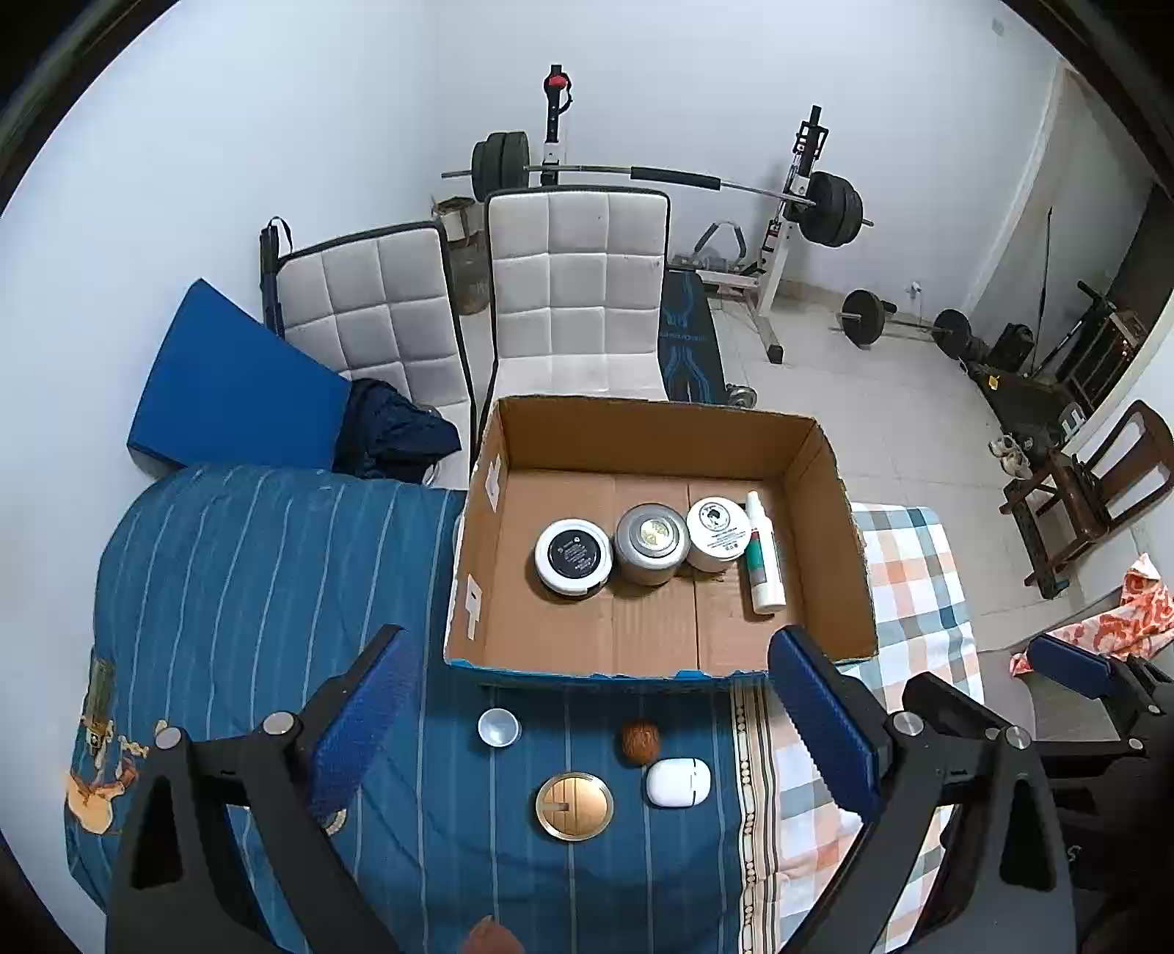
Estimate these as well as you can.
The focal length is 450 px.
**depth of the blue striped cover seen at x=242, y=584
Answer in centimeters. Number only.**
37.4

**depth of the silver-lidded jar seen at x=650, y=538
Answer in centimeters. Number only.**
39.5

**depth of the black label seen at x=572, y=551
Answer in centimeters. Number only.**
40.6

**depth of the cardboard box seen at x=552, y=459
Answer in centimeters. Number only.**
47.1

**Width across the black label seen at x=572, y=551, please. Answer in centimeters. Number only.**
4.7

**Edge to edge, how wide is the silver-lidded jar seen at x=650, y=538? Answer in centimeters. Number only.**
6.7

